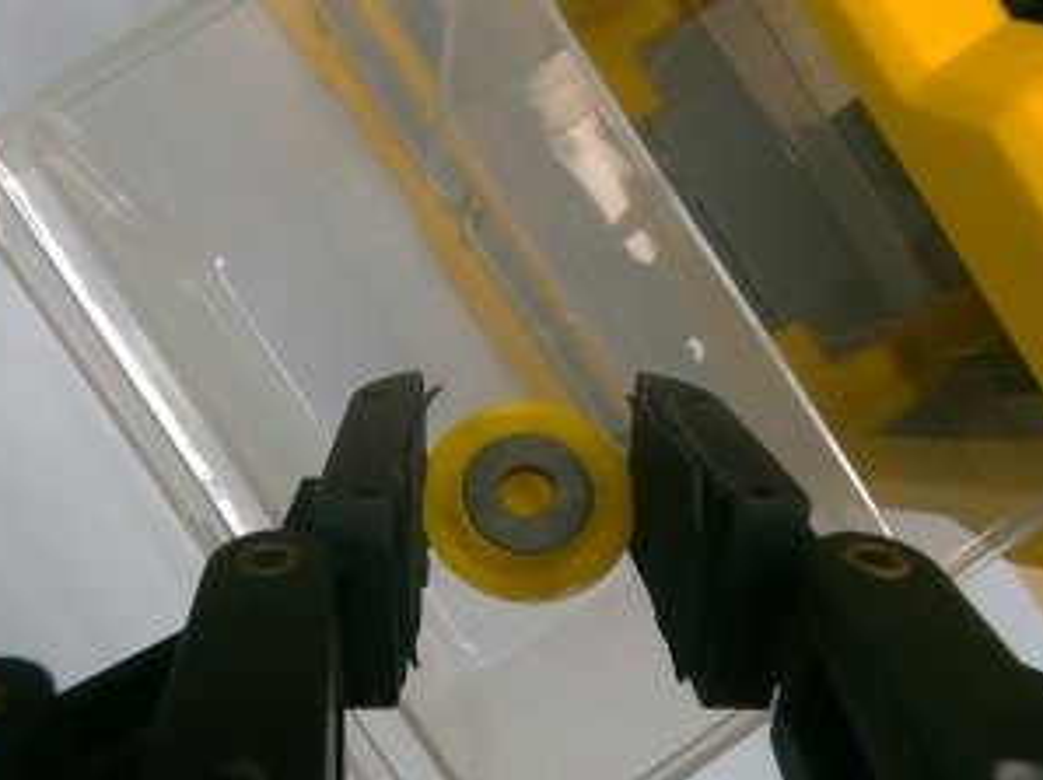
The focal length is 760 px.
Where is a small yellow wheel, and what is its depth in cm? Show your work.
Pixel: (526, 501)
Edge pixels: (528, 403), (528, 599)
Apparent span = 599 − 403 = 196 px
Physical span ≈ 2.4 cm
Distance = focal length × physical span / apparent span = 760 × 2.4 / 196 = 9.3 cm
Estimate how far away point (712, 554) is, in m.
0.078
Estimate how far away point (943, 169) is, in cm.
9.5
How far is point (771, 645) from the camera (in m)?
0.078
